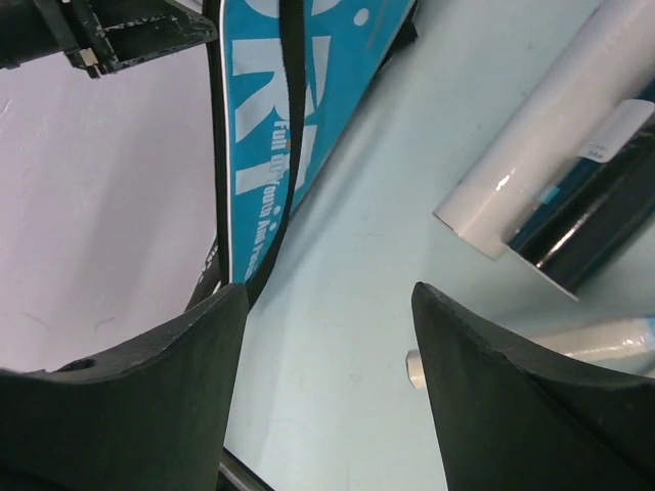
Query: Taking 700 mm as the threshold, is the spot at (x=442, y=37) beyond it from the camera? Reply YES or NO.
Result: NO.
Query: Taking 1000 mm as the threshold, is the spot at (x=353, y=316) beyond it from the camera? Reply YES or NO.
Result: NO.
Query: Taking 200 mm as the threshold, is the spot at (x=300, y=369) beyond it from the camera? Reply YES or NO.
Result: YES.
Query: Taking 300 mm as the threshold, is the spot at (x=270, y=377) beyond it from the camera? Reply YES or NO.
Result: YES.
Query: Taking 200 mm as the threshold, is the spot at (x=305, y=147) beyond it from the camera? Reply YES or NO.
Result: YES.
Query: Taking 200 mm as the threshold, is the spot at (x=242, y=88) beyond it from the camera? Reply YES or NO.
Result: YES.
